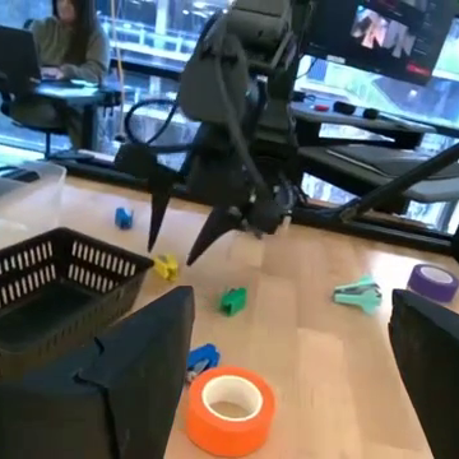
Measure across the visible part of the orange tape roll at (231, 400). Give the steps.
Physical size: about 5.9 cm
Edge pixels: (188, 408), (274, 416)
Size in the image = sqrt((274 - 188)^2 + (416 - 408)^2) = 86 px
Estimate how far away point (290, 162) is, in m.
0.709
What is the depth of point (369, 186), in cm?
87.9
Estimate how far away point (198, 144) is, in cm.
38.9
